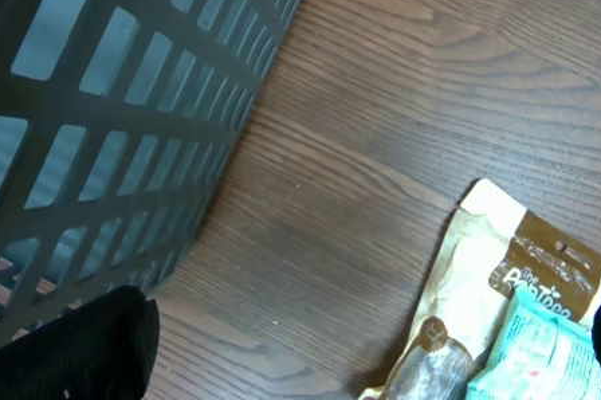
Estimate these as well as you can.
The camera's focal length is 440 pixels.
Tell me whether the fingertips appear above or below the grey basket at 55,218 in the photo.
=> Below
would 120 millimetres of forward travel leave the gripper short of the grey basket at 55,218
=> No
